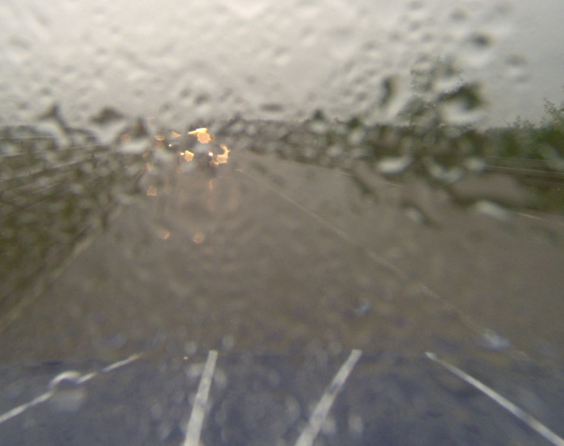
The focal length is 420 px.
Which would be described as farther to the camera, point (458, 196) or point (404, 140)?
point (404, 140)

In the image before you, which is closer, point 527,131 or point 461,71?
point 527,131

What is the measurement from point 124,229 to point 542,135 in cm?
1435

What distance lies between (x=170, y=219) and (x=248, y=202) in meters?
2.44

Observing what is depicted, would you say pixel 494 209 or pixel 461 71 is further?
pixel 461 71

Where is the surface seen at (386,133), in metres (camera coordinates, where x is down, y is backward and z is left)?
(-4.82, -23.31, -5.42)

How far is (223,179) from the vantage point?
1510cm

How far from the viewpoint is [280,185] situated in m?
13.4

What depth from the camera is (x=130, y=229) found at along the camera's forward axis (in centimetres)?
738

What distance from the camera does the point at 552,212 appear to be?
338 inches

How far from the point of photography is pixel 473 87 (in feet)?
64.5

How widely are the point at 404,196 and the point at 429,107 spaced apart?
1073 centimetres

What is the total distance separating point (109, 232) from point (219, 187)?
6081mm

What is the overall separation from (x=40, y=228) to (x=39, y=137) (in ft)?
41.2

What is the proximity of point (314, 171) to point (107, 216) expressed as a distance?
11.2 metres

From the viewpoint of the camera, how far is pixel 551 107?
15394 millimetres

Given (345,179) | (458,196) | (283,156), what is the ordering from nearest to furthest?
(458,196) → (345,179) → (283,156)

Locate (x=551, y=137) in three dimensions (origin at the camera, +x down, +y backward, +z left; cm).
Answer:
(-301, -1559, -890)

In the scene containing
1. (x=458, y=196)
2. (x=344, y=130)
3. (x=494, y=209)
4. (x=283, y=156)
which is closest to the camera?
(x=494, y=209)

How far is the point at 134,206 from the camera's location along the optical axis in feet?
31.9

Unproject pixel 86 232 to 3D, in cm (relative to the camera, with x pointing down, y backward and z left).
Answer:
(19, -673, 324)

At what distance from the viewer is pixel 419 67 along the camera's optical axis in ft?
65.9

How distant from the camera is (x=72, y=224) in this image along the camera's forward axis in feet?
22.8
